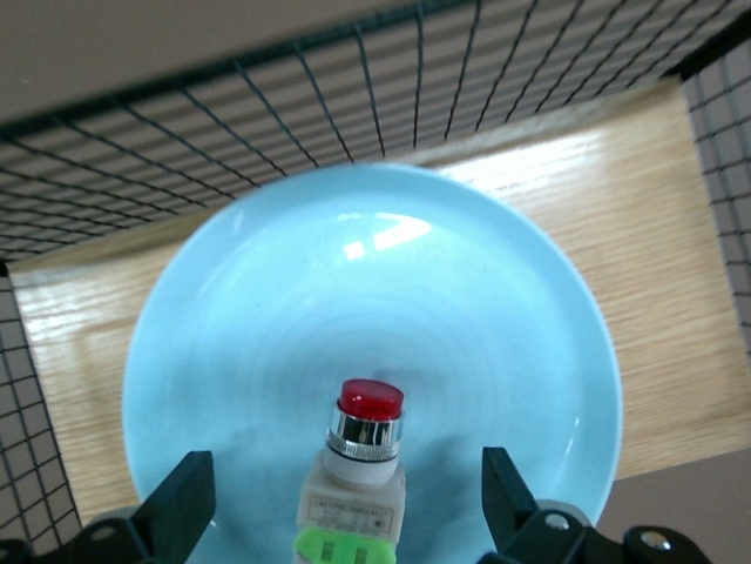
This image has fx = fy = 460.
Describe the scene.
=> A light blue plate sits on a pale wooden surface bordered by black wire mesh. A red push button with a silver ring, a white body and a bright green part at its base is over the plate. Two black gripper fingers reach in from the bottom of the view.
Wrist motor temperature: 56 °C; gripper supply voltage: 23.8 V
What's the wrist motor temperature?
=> The wrist motor temperature is 56 °C.
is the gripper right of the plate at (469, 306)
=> no
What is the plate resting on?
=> The plate is resting on a light wooden surface.
